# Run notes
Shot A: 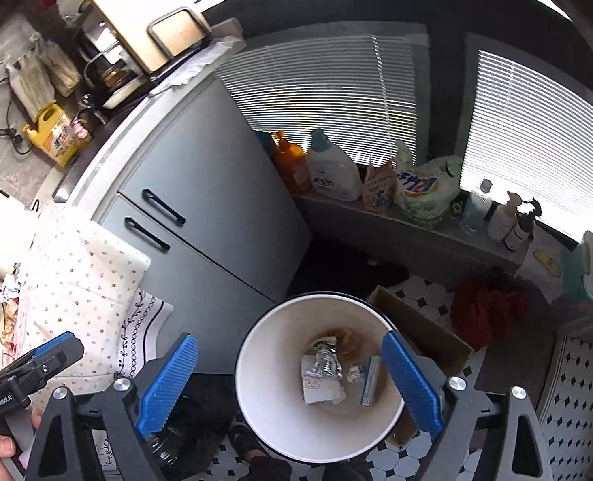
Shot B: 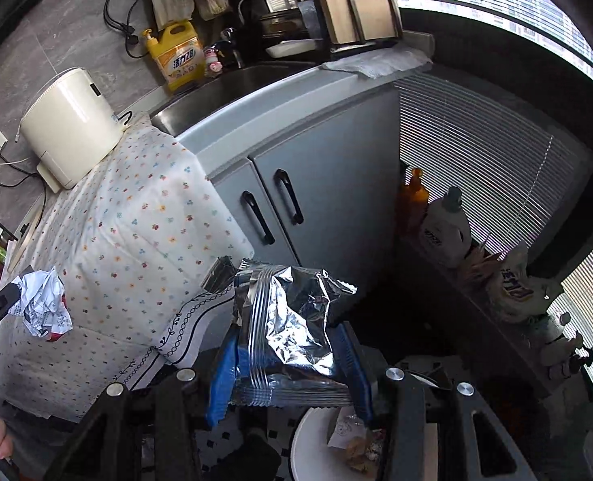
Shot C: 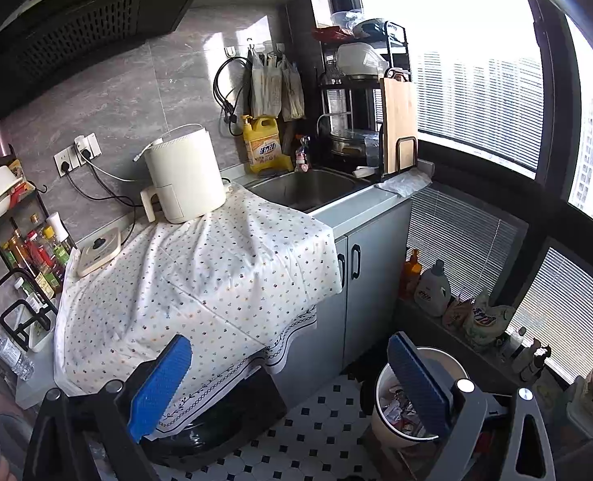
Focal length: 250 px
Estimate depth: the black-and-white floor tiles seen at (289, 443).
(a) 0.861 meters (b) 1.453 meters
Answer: a
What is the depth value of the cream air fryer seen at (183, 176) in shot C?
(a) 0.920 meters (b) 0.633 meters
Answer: b
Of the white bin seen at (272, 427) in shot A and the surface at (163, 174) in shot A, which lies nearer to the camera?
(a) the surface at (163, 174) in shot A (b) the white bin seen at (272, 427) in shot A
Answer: b
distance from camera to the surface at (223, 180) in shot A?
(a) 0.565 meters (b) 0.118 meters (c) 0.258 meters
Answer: a
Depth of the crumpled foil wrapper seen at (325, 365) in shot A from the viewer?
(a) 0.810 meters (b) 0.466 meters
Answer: b
